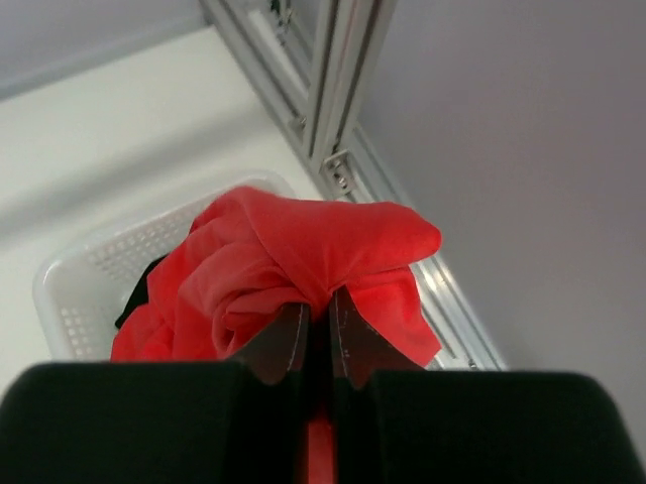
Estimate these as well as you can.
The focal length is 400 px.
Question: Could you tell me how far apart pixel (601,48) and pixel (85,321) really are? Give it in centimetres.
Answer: 47.4

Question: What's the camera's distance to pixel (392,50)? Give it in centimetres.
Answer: 42.4

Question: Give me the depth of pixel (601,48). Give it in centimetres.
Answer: 24.5

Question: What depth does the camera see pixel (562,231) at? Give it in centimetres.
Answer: 33.9

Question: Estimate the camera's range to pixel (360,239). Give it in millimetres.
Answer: 145

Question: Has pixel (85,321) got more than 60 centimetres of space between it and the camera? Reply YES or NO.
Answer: NO

